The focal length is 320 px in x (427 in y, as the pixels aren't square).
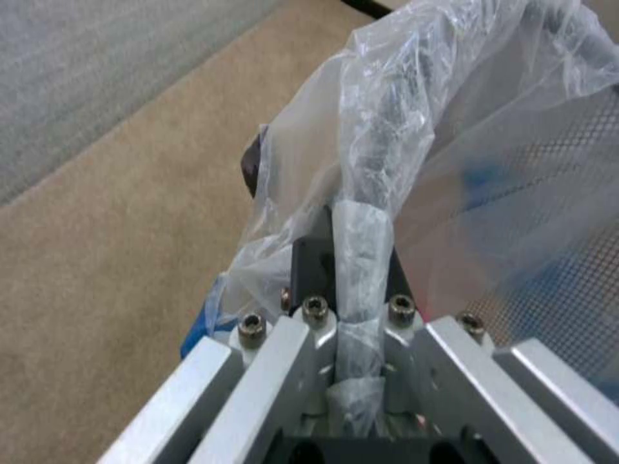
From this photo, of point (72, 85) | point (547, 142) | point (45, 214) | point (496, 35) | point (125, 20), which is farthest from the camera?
point (125, 20)

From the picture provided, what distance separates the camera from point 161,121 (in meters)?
0.650

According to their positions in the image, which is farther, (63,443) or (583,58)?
(63,443)

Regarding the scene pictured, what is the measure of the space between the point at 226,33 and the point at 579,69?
37.37 inches

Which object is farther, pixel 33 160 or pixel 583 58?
pixel 33 160

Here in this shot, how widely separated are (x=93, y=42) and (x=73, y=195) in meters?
0.410

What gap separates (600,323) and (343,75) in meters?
0.182

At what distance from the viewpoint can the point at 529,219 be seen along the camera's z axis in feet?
0.622

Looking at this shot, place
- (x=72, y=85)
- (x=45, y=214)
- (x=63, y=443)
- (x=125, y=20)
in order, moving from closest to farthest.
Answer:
1. (x=63, y=443)
2. (x=45, y=214)
3. (x=72, y=85)
4. (x=125, y=20)

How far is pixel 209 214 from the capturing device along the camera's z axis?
55.0 centimetres

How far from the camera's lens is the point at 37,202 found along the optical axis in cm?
48.7

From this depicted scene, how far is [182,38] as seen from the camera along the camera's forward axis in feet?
2.809

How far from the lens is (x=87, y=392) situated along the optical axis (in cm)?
37.4

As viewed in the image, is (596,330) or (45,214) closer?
(596,330)

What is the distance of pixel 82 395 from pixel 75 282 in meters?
0.129

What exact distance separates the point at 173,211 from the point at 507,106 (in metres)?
0.504

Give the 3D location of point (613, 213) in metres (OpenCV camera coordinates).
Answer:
(0.166, -0.008, 0.168)

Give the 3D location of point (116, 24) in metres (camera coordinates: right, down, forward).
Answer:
(-0.507, -0.416, 0.819)

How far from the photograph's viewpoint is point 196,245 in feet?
1.682

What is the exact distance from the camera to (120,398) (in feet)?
1.243

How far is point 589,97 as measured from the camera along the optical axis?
0.505ft

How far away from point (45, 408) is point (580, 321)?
50.6 cm

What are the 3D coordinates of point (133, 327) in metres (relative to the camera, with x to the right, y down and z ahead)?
(-0.239, 0.095, 0.425)
